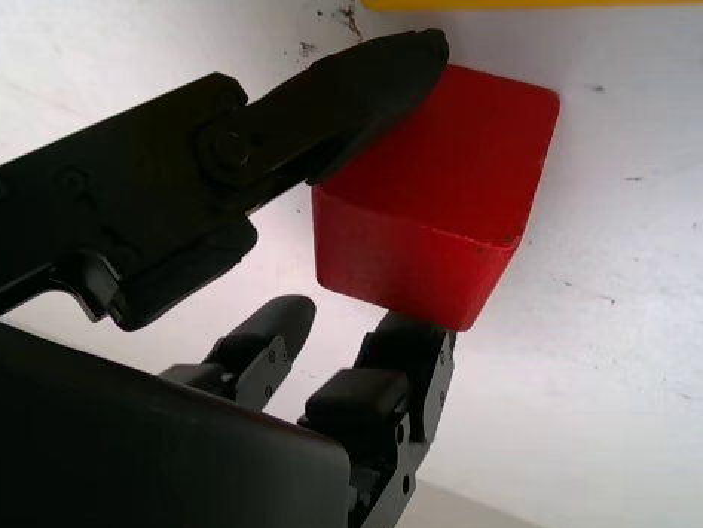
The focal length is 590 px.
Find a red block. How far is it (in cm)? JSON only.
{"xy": [442, 194], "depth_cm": 12.2}
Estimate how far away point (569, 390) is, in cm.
29.3
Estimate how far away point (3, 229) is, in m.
0.07
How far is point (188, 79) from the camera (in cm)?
18.8
